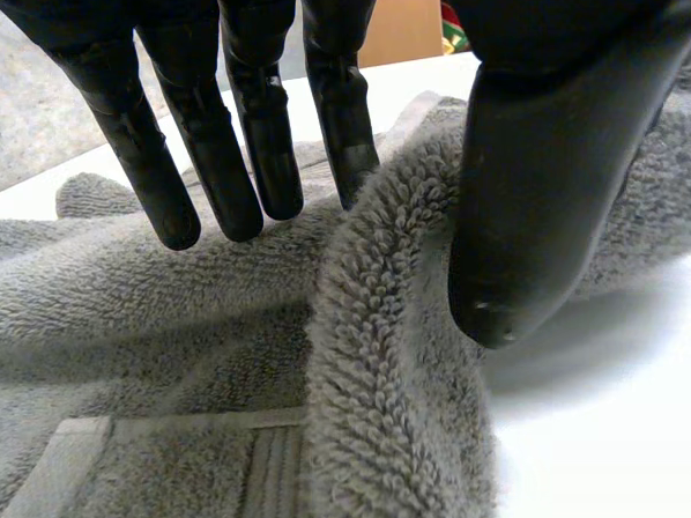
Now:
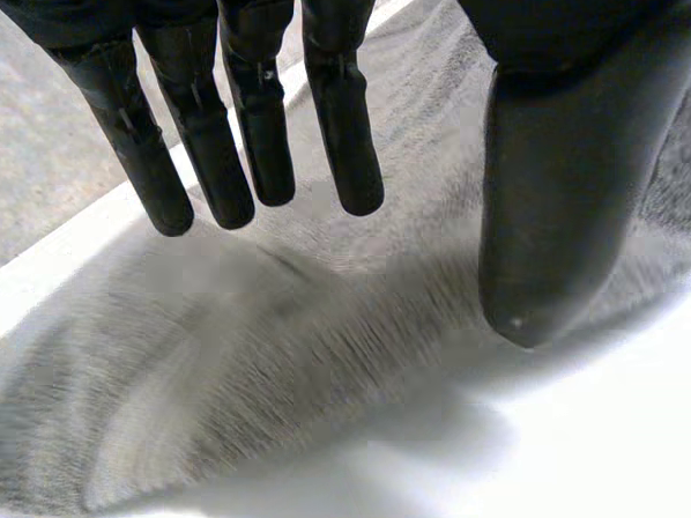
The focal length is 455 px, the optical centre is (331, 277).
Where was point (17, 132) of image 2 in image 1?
out of view
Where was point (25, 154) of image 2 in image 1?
out of view
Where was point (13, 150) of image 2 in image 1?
out of view
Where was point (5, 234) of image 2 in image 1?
out of view
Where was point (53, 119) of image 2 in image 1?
out of view
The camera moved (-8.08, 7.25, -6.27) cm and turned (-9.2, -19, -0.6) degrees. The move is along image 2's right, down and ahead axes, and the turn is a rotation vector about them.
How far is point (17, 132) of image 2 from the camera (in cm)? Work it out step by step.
Match in image 1: out of view, so can't triangulate
Estimated depth: about 55.4 cm
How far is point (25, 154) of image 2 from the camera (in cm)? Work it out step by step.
Match in image 1: out of view, so can't triangulate
Estimated depth: about 56.3 cm
